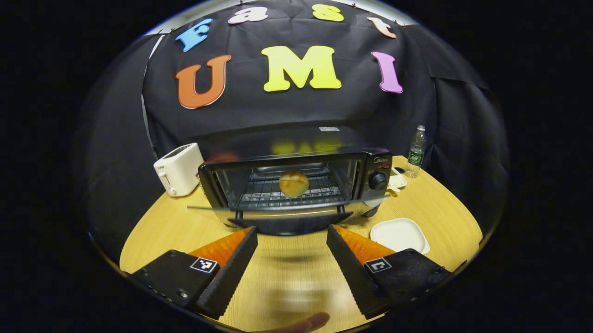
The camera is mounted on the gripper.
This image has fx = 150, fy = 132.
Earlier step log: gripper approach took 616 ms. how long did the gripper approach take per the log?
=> 616 ms
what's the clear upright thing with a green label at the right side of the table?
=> a plastic bottle
By how much does the camera's distance to the spot at (292, 105) exceed its distance to the spot at (349, 198)? A rough figure will do.
=> Roughly 0.28 meters.
is the black electric oven located at (377, 162) further away than 0.1 meters from cam
Reply YES or NO.
=> YES.
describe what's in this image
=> A fisheye view of a gripper facing a wooden table with kitchen items on it, in front of a black cloth with colorful letters.
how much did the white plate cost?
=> Can't tell the plate's price from a photo.
what is distance of the white plate located at (399, 235) to the camera
A rough figure will do.
=> Roughly 0.24 meters.
